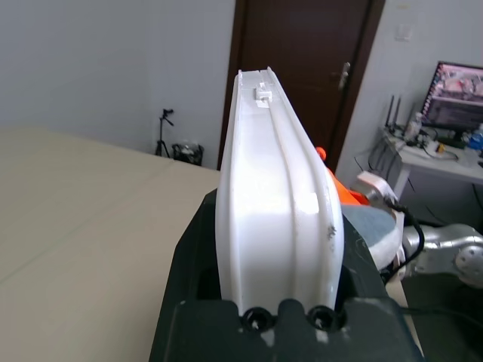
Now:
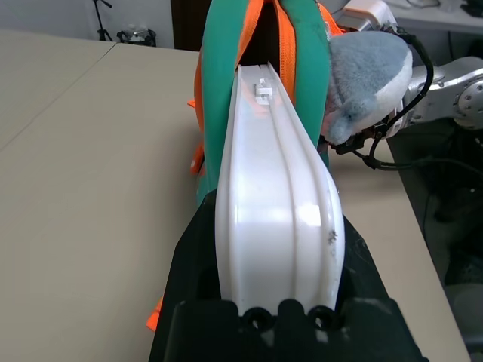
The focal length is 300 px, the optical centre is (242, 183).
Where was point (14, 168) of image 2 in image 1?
[69, 255]
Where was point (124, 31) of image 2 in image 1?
[178, 144]
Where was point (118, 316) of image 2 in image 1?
out of view
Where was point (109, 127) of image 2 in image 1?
[152, 231]
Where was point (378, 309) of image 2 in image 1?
on the gripper
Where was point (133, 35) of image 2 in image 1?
[185, 147]
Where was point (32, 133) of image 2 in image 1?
[90, 226]
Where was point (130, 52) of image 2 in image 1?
[182, 169]
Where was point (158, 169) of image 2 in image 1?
hidden
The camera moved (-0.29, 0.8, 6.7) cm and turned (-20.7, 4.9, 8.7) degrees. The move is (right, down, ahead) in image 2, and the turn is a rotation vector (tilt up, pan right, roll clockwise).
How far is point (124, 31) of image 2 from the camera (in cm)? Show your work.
In image 1: (178, 144)
Lens distortion: small
With the camera's turn undone = (178, 144) rotated by (20.7, -4.9, -8.7) degrees = (126, 35)
Shift in y = 35 - 31 = 4 px, too small to triangulate
Depth ≈ 192.7 cm
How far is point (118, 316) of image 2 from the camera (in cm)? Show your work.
In image 1: out of view, so can't triangulate
Depth ≈ 26.6 cm
